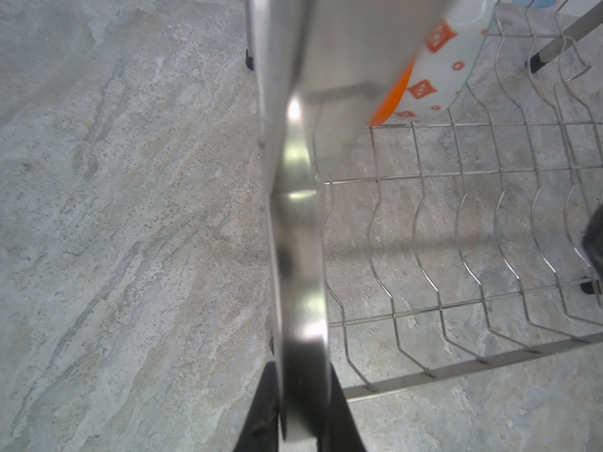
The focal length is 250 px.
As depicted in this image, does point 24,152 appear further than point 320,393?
Yes

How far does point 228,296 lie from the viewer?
192mm

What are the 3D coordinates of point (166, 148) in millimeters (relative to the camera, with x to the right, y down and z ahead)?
(-109, -58, 203)

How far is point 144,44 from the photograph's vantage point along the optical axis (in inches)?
8.47

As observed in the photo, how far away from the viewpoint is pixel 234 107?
22.0 cm

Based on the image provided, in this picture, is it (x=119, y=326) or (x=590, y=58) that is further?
(x=590, y=58)

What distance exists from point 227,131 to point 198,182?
0.048 m

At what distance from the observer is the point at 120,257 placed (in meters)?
0.183

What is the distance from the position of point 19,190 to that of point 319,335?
0.805ft

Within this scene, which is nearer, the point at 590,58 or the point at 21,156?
the point at 21,156

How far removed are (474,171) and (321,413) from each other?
10.69 inches

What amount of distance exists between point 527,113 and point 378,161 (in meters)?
0.187

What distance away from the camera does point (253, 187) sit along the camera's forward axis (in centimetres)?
21.1

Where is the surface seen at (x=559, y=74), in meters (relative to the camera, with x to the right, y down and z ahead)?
(0.296, -0.162, 0.300)

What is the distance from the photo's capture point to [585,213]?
272 millimetres

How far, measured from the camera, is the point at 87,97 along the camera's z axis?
199 mm

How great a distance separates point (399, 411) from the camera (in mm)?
201

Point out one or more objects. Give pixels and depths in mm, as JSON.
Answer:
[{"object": "dish rack", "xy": [469, 365], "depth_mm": 219}]
